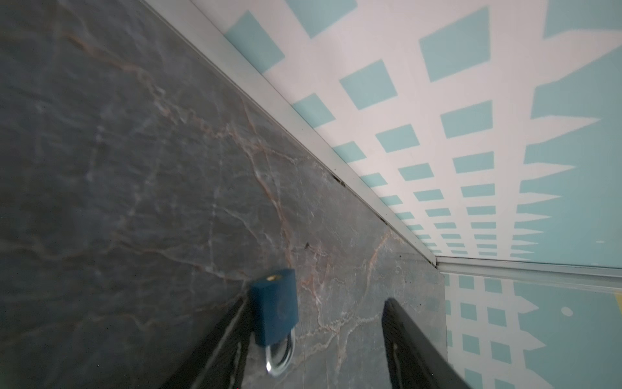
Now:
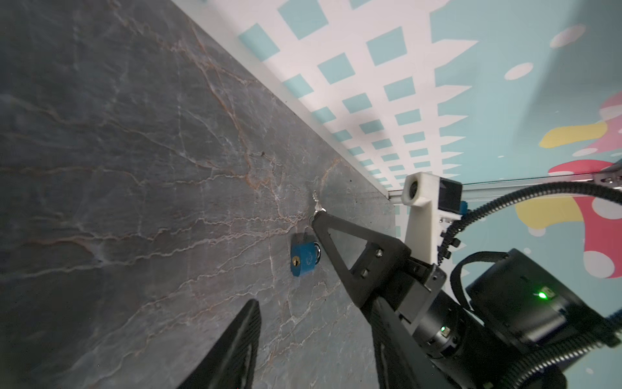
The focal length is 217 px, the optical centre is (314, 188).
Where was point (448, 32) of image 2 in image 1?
[558, 108]
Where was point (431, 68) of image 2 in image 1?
[524, 144]
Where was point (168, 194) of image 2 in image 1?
[180, 333]
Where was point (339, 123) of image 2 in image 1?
[389, 189]
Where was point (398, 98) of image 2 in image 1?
[469, 171]
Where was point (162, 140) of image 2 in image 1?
[186, 254]
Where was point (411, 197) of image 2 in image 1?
moved
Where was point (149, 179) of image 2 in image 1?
[157, 316]
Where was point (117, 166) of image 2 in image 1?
[115, 308]
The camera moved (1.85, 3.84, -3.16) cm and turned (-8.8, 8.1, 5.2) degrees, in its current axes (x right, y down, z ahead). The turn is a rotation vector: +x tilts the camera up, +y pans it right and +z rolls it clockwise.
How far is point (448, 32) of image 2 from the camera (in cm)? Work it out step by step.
Same point in image 1: (558, 108)
Lens distortion: small, but non-square pixels can throw off triangulation
Estimated depth ≈ 18.0 cm
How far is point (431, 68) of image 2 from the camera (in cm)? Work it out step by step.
Same point in image 1: (524, 144)
Lens distortion: small, but non-square pixels can throw off triangulation
Estimated depth ≈ 21.5 cm
